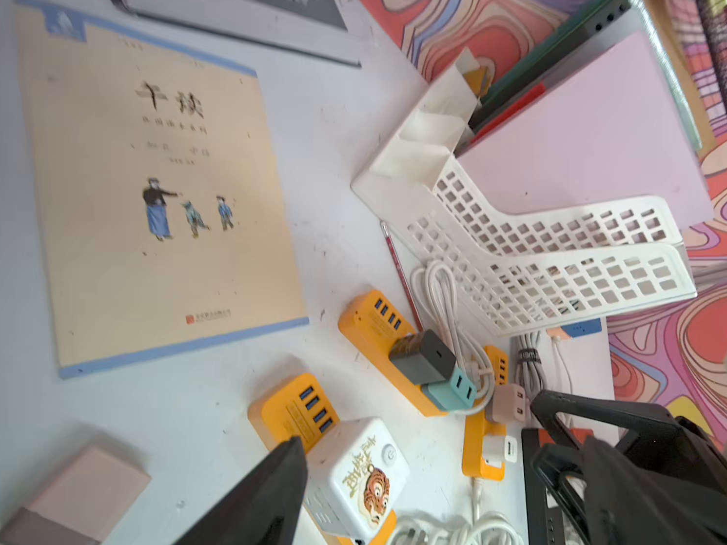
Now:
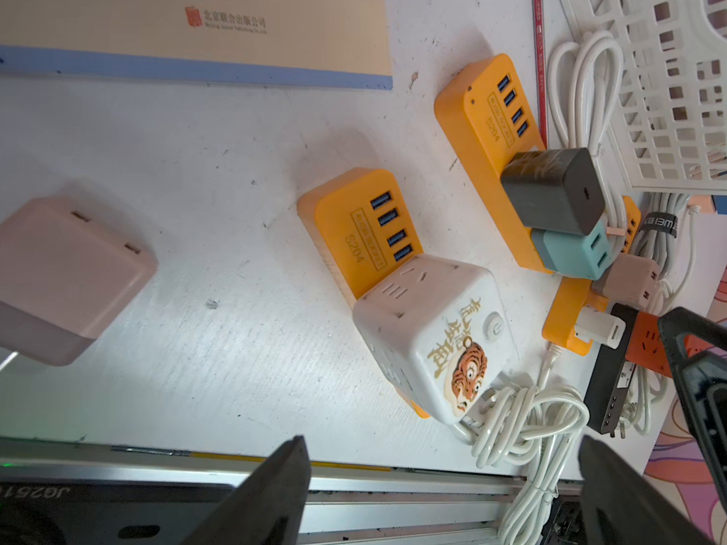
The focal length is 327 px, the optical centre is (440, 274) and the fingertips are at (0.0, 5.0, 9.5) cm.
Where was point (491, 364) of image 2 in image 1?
[393, 483]
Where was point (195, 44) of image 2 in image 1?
[188, 332]
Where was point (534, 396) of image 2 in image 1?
[467, 533]
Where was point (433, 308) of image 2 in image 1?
[343, 449]
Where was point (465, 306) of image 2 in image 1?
[364, 443]
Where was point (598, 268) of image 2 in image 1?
[468, 400]
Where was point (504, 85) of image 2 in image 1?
[378, 304]
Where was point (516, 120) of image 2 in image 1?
[391, 321]
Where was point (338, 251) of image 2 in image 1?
[278, 435]
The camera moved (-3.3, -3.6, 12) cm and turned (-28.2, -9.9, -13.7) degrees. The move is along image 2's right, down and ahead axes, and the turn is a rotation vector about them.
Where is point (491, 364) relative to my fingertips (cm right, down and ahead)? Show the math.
Match in image 1: (393, 483)
Lens distortion: small, but non-square pixels can throw off triangulation
Estimated depth ≈ 16.7 cm
Right of the camera ≈ 2.6 cm
Down from the camera ≈ 4.3 cm
From the fingertips = (right, down, depth) - fingertips = (2.6, 4.3, 16.7) - (0.0, 5.0, 9.5) = (2.6, -0.7, 7.2) cm
Would the fingertips close on that exact spot? no
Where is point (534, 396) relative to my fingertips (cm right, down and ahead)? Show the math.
Match in image 1: (467, 533)
Lens distortion: small, but non-square pixels can throw off triangulation
Estimated depth ≈ 31.2 cm
Right of the camera ≈ 9.0 cm
Down from the camera ≈ 10.9 cm
From the fingertips = (right, down, depth) - fingertips = (9.0, 10.9, 31.2) - (0.0, 5.0, 9.5) = (9.0, 5.9, 21.7) cm
Would the fingertips close on that exact spot? no
